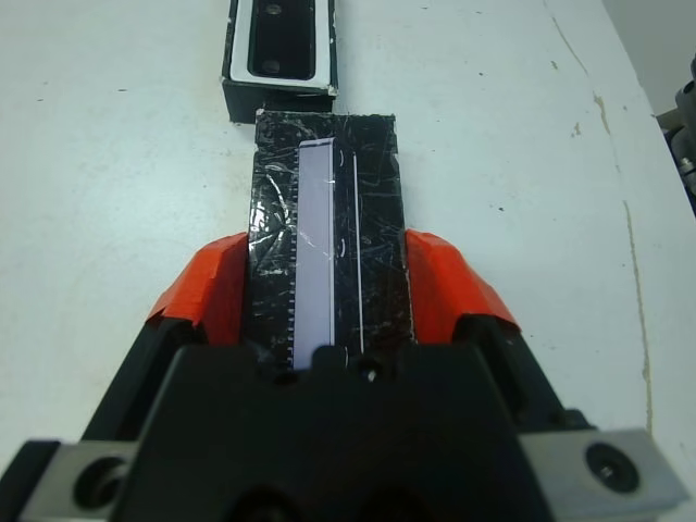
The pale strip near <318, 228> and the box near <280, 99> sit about 6.7 cm from each other.
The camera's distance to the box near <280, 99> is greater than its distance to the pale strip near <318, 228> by 2.6 cm.
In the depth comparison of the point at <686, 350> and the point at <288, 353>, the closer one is the point at <288, 353>.
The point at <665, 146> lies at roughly 18.8 cm from the camera.
